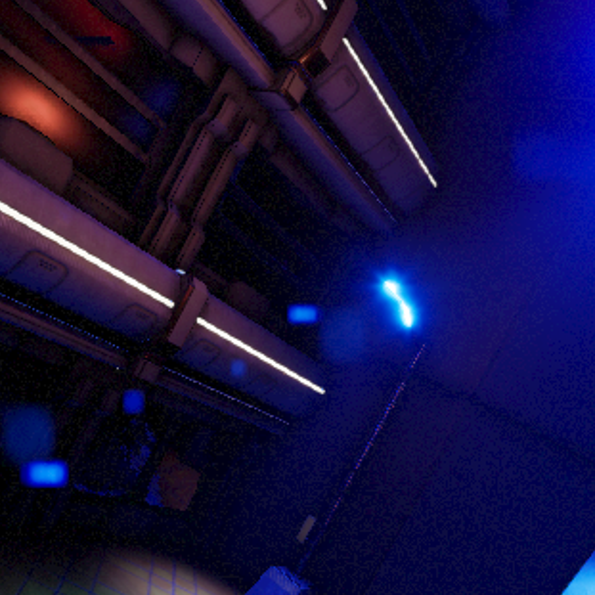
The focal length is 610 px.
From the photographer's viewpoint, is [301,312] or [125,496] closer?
[125,496]

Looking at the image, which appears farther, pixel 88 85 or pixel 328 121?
pixel 328 121

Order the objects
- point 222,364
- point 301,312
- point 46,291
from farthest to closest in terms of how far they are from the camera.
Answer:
point 301,312 → point 222,364 → point 46,291

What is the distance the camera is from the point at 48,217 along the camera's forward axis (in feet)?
23.0

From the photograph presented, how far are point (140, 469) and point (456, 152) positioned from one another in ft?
29.3

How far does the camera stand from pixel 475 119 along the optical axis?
13.6 meters

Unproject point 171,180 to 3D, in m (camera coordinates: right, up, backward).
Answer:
(-1.97, 1.71, -9.38)

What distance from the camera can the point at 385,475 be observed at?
11.5 metres

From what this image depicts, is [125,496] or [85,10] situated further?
[125,496]

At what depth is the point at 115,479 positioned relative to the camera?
10643 mm

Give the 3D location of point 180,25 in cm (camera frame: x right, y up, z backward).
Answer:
(-171, 373, -900)

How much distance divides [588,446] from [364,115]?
22.7 ft

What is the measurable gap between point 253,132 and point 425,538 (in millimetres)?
7532

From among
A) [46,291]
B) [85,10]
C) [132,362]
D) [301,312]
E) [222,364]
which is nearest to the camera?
[46,291]

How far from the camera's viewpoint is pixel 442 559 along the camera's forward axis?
36.0ft

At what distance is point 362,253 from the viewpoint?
13.4 meters

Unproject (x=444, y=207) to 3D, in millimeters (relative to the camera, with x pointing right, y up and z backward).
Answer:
(2762, 1657, -13162)

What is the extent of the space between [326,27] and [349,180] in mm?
2847

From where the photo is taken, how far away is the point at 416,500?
36.2 feet

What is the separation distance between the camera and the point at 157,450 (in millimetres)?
11181

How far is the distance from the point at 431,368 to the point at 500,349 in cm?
120

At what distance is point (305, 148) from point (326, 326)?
3845 millimetres

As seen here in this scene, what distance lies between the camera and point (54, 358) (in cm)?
857
